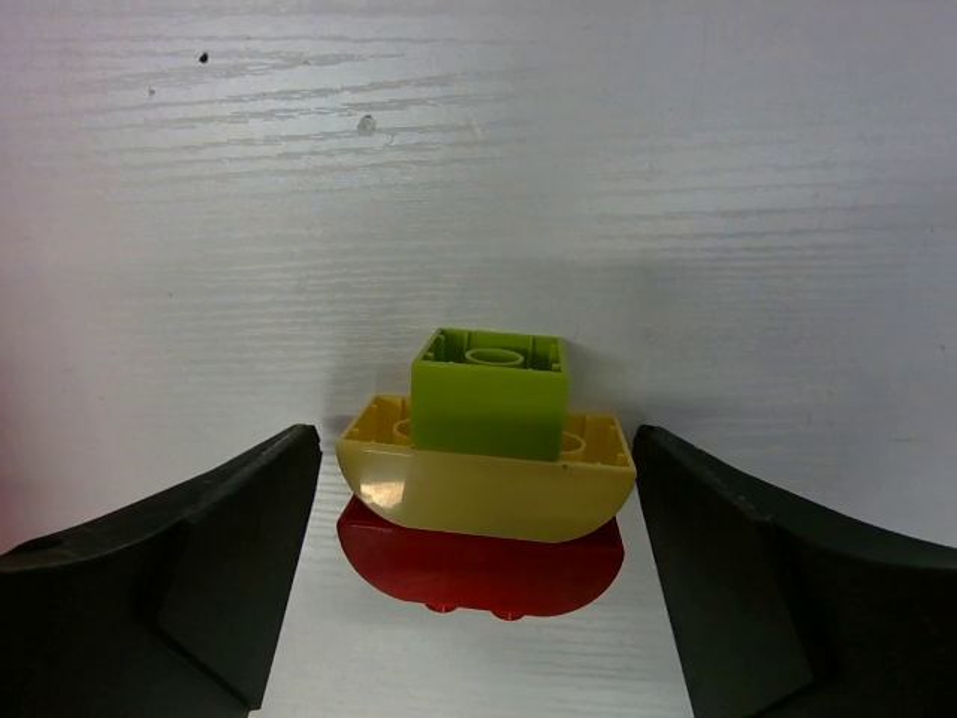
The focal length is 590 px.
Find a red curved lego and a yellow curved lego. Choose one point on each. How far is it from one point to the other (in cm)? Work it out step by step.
Red curved lego: pixel (446, 572), depth ~ 12.5 cm
Yellow curved lego: pixel (549, 501), depth ~ 11.4 cm
Offset in the image plane ~ 2.7 cm
Depth offset = 12.5 - 11.4 = 1.1 cm
Total distance = sqrt(offset in the image plane**2 + depth offset**2) = sqrt(2.7**2 + 1.1**2) = 2.9 cm
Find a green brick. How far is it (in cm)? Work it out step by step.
Location: (489, 389)
Opposite edges: (411, 387), (565, 400)
Size in pixels = sqrt((565 - 411)**2 + (400 - 387)**2) = 155 px
Physical size ~ 2.9 cm
Depth = focal length * physical size / size in pixels = 590 * 2.9 / 155 = 11.0 cm
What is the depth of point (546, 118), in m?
0.132
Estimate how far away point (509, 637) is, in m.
0.169
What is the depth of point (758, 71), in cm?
12.5
